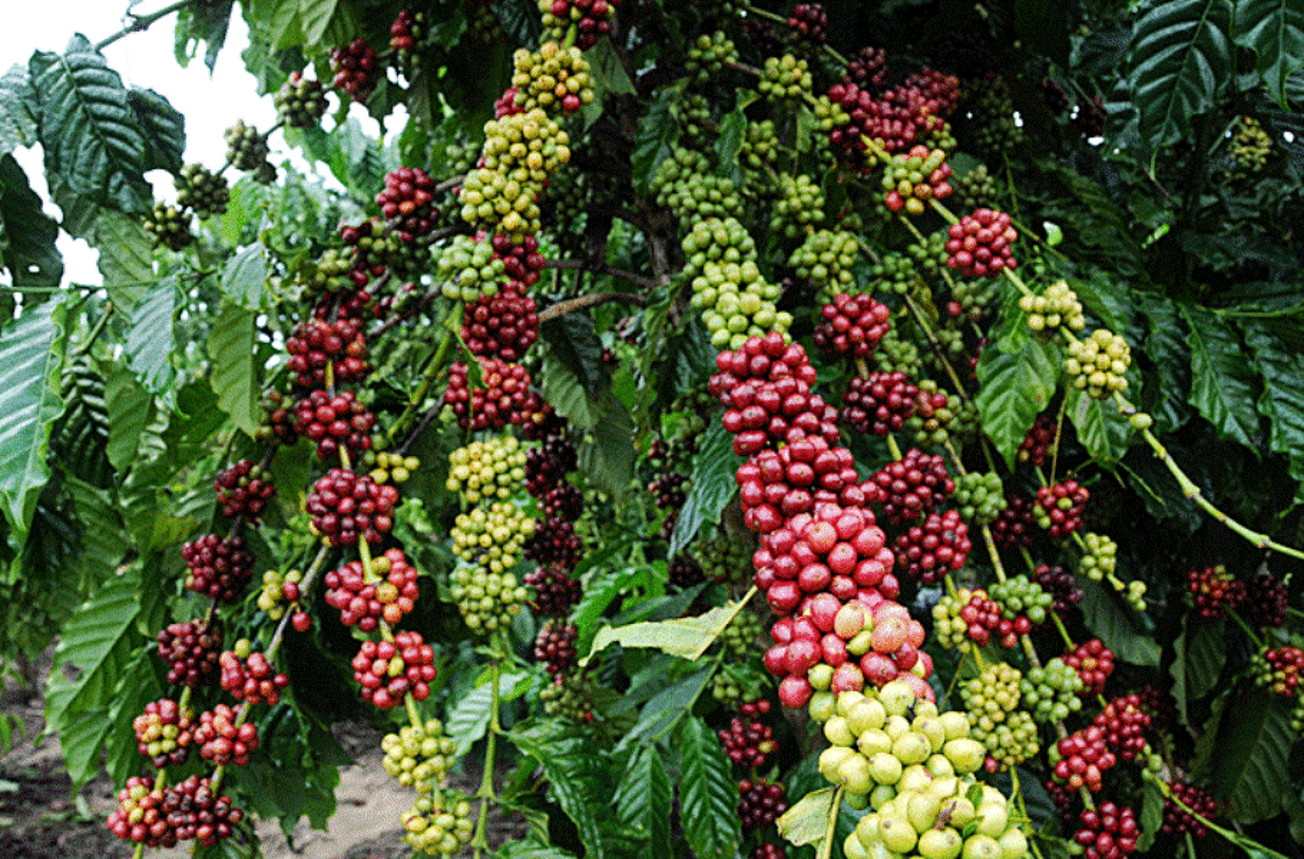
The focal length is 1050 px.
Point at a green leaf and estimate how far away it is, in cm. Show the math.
Location: (92, 670)
Endpoints: (69, 773), (135, 567)
Span in pixels = sqrt((135 - 69)^2 + (773 - 567)^2) = 216 px
Actual span: about 14.9 cm
Distance = focal length * actual span / span in pixels = 1050 * 14.9 / 216 = 72.4 cm
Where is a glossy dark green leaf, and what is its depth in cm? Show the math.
Location: (90, 126)
Endpoints: (59, 55), (128, 211)
Span in pixels = sqrt((128 - 59)^2 + (211 - 55)^2) = 171 px
Actual span: about 10.1 cm
Distance = focal length * actual span / span in pixels = 1050 * 10.1 / 171 = 62.0 cm
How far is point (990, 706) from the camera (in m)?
0.606
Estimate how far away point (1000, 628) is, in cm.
63.1
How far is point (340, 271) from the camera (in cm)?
60.9
